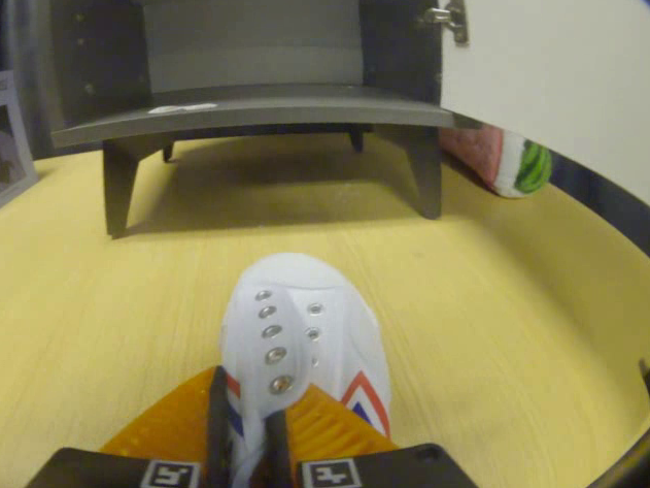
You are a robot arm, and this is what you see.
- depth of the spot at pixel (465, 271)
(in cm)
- approx. 26.9 cm
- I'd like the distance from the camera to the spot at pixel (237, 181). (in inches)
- approx. 16.0 in
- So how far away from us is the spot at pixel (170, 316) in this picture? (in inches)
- approx. 8.1 in
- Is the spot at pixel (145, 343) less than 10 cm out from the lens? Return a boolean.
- false
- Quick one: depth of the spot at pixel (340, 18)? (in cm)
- approx. 43.5 cm
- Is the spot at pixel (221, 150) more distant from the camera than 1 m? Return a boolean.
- false
